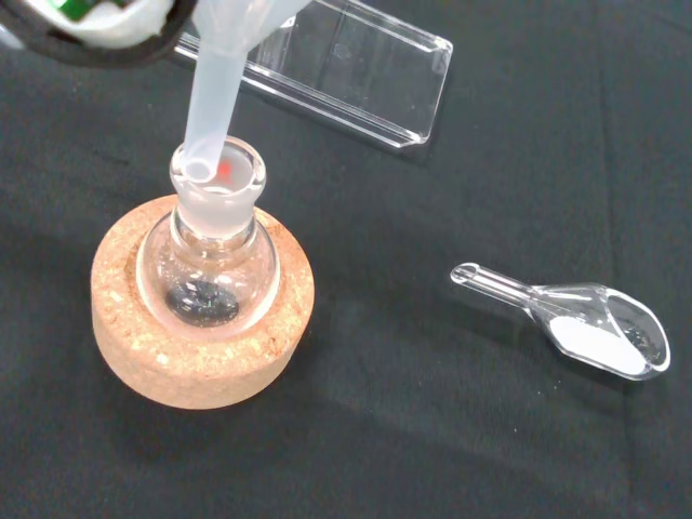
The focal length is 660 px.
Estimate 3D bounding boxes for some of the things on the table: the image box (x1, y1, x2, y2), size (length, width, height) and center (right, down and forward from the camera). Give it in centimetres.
glass weighing scoop: [451, 263, 670, 381]; [10.4, 2.9, 2.7]; [9.8, 2.6, 30.1] cm

